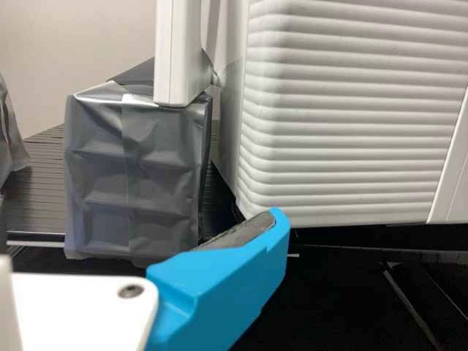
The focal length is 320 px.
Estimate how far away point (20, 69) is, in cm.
74.9
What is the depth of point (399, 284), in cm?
29.2
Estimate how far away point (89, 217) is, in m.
0.222
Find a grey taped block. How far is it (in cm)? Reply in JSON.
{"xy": [131, 183], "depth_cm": 21.2}
